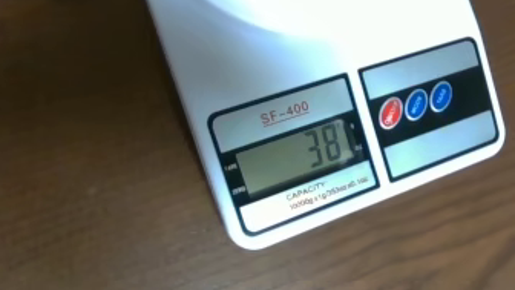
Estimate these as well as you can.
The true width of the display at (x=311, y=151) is 2 cm.
